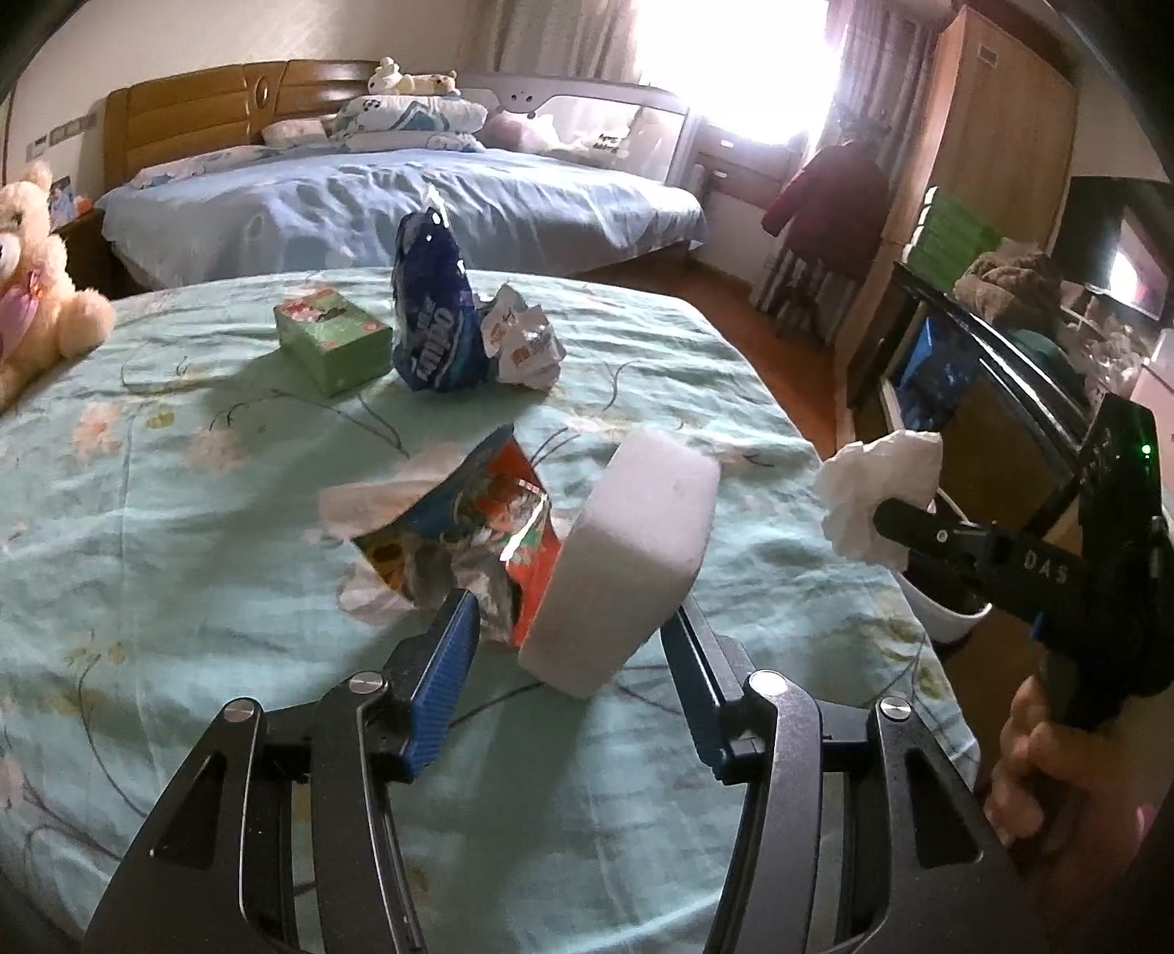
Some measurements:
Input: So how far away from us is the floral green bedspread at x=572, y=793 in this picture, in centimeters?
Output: 11.8 centimeters from the camera.
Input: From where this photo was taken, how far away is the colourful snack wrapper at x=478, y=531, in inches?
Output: Estimated at 5.7 inches.
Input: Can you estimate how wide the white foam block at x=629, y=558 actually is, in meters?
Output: roughly 0.029 meters
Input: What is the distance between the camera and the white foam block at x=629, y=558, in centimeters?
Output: 9.2 centimeters, roughly.
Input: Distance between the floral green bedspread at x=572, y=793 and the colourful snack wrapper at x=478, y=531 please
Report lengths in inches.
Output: I get 3.6 inches.
